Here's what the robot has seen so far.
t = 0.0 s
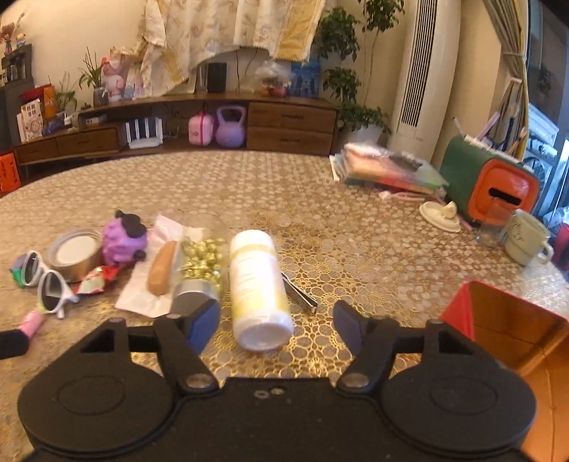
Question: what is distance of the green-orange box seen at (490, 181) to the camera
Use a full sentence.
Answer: The estimated depth of the green-orange box seen at (490, 181) from the camera is 34.3 cm.

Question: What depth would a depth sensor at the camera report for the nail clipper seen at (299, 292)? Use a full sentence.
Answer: Measured from the camera, the nail clipper seen at (299, 292) is 24.9 cm away.

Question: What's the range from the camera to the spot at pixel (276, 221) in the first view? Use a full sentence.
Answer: From the look of it, the spot at pixel (276, 221) in the first view is 35.1 cm from the camera.

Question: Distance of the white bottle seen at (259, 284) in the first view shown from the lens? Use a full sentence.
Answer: The camera is separated from the white bottle seen at (259, 284) in the first view shown by 20.0 cm.

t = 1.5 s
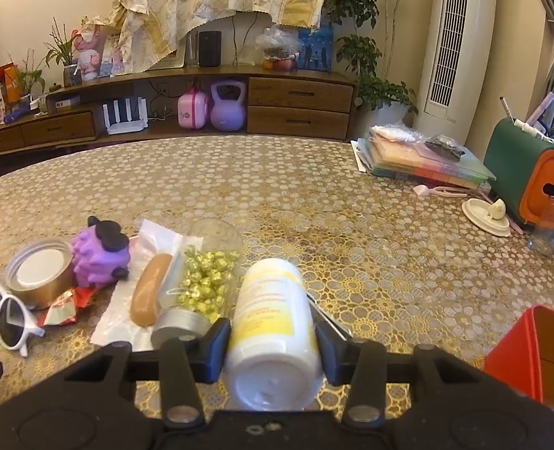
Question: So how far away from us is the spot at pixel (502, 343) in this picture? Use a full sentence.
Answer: Seen from the camera, the spot at pixel (502, 343) lies at a depth of 17.4 cm.

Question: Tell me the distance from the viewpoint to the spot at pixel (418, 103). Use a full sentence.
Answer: Seen from the camera, the spot at pixel (418, 103) lies at a depth of 146.0 cm.

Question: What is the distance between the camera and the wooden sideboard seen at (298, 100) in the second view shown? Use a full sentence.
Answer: The distance from the camera to the wooden sideboard seen at (298, 100) in the second view shown comes out to 140.6 cm.

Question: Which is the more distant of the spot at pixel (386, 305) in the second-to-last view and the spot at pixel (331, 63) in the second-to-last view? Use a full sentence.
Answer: Of the spot at pixel (386, 305) in the second-to-last view and the spot at pixel (331, 63) in the second-to-last view, the more remote from the camera is the spot at pixel (331, 63) in the second-to-last view.

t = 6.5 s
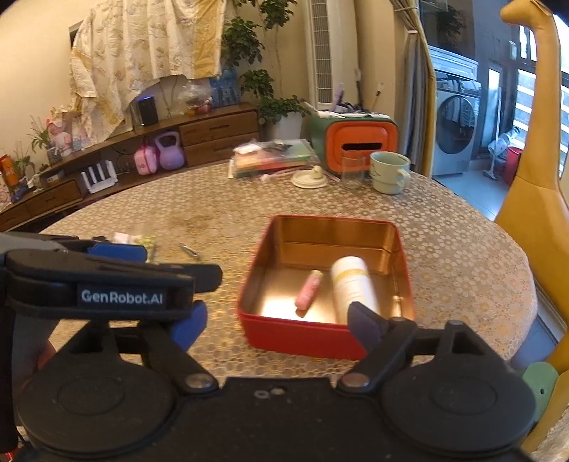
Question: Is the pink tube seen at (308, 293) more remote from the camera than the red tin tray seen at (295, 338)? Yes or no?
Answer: Yes

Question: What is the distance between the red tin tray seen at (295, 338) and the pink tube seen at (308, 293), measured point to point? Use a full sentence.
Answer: The real-world distance between the red tin tray seen at (295, 338) and the pink tube seen at (308, 293) is approximately 7.5 cm.

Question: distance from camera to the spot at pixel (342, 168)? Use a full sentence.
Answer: From the lens, the spot at pixel (342, 168) is about 54.5 cm away.

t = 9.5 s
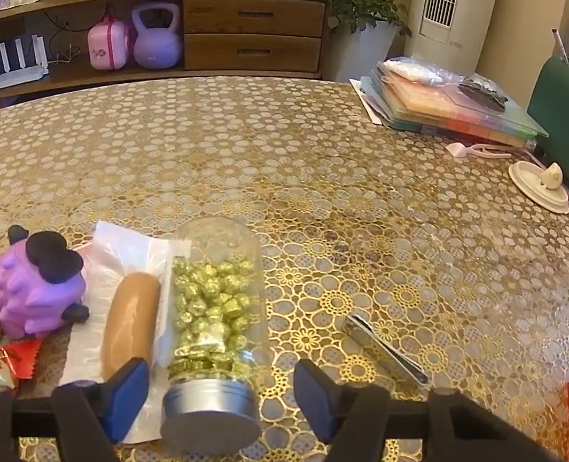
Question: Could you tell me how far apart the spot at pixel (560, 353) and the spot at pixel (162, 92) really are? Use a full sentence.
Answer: The 3D distance between the spot at pixel (560, 353) and the spot at pixel (162, 92) comes to 47.1 cm.

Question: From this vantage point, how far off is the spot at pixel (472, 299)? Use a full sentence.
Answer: The estimated depth of the spot at pixel (472, 299) from the camera is 25.1 cm.

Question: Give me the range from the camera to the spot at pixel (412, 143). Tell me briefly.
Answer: The depth of the spot at pixel (412, 143) is 41.1 cm.

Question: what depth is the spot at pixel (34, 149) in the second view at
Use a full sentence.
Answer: From the lens, the spot at pixel (34, 149) in the second view is about 139.2 cm away.

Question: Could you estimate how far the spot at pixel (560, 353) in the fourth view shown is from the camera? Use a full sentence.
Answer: Seen from the camera, the spot at pixel (560, 353) in the fourth view shown lies at a depth of 22.4 cm.

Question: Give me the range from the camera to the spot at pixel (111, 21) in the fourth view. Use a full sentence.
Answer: The distance between the lens and the spot at pixel (111, 21) in the fourth view is 124.0 cm.

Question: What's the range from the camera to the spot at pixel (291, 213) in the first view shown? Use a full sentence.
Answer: The distance from the camera to the spot at pixel (291, 213) in the first view shown comes out to 37.1 cm.

